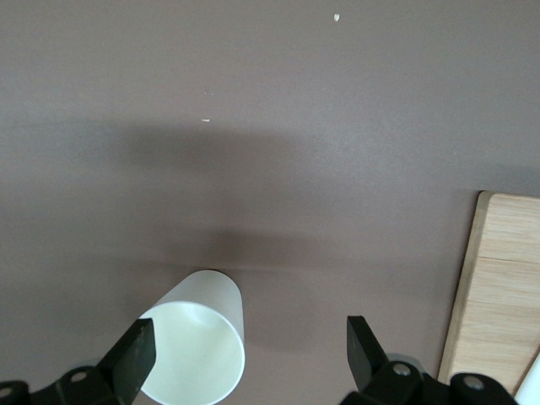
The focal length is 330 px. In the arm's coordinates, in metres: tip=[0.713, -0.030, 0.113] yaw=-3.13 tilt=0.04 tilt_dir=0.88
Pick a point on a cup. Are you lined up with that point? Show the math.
Cup: pixel (196, 342)
Going straight down, the gripper lands at: (261, 253)
Error right in the image ≈ -0.054 m
Error up in the image ≈ -0.066 m
Image right, in the arm's axes = (cos(yaw), sin(yaw)) = (cos(-3.13), sin(-3.13)) = (-1.000, -0.012)
Image up, in the arm's axes = (-sin(yaw), cos(yaw)) = (0.012, -1.000)
Move = error right × image right + error up × image up = -0.054 × (-1.000, -0.012) + (-0.066) × (0.012, -1.000) = (0.053, 0.067) m
New position = tip + move = (0.713, -0.030) + (0.053, 0.067) = (0.766, 0.037) m
Distance to move = √(0.053² + 0.067²) = 0.085 m
Lined up (within 0.02 m)? 0.085 ≥ 0.02, so no
